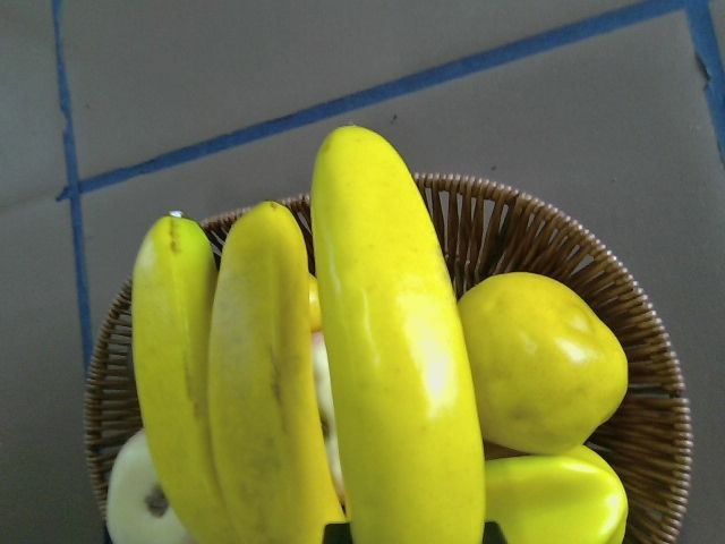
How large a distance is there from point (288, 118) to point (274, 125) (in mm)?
10

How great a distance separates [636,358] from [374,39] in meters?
0.226

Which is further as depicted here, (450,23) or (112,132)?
(112,132)

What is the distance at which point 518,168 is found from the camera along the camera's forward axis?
0.926 feet

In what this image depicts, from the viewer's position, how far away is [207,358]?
22.4cm

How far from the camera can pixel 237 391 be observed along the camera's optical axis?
20.6 cm

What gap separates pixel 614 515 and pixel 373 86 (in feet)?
0.819

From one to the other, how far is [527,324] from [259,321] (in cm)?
10.6

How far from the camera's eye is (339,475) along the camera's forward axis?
0.719 ft

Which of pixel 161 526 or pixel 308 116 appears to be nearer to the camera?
pixel 161 526

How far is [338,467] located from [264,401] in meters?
0.048

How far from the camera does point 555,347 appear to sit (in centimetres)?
19.8

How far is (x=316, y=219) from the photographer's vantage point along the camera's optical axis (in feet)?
0.494

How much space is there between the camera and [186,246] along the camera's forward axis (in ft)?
0.806

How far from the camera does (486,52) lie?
0.291 meters

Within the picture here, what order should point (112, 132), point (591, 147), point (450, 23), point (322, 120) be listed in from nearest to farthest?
point (591, 147), point (450, 23), point (322, 120), point (112, 132)

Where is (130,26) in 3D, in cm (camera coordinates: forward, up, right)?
(37.5, 17.5, -16.7)

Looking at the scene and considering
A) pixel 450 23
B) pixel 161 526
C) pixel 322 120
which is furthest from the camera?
pixel 322 120

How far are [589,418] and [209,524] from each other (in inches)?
6.13

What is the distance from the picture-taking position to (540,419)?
7.81 inches

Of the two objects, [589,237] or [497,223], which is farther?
[497,223]

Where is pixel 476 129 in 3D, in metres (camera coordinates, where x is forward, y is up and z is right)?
(0.291, 0.078, 0.062)

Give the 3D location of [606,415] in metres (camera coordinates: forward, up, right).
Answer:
(0.204, -0.057, 0.095)
